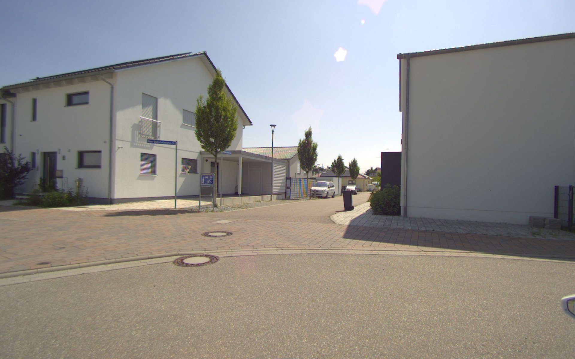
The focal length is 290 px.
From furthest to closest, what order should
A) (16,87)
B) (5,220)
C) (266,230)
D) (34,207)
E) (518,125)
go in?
(16,87) → (34,207) → (518,125) → (5,220) → (266,230)

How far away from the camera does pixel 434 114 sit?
11054mm

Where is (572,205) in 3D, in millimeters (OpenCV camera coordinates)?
(9177, 754, 9565)

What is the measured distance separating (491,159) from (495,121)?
1.27m

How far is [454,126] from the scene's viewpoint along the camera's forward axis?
10.8m

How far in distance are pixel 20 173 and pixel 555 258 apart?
22345 mm

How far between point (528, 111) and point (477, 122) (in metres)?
1.53

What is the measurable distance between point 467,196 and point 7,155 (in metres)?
21.7

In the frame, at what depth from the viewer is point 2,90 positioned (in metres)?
16.6

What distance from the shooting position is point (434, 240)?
6.95 m

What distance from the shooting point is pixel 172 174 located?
1760 cm

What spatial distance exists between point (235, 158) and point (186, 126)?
461cm

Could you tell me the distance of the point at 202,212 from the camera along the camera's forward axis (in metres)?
11.4

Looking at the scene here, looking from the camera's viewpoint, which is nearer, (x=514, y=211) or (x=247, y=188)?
(x=514, y=211)

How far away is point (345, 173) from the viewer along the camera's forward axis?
6851 cm

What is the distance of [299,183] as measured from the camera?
1170 inches

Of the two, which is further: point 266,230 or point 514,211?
point 514,211

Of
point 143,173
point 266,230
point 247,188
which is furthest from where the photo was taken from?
point 247,188

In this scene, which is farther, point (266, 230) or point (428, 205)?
point (428, 205)

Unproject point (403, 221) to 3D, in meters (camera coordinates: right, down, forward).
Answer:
(3.63, 1.24, 9.41)

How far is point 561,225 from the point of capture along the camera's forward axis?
933 centimetres

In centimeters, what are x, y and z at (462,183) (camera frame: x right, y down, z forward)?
(628, 8, 1069)

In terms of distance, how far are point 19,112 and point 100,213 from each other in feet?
40.0
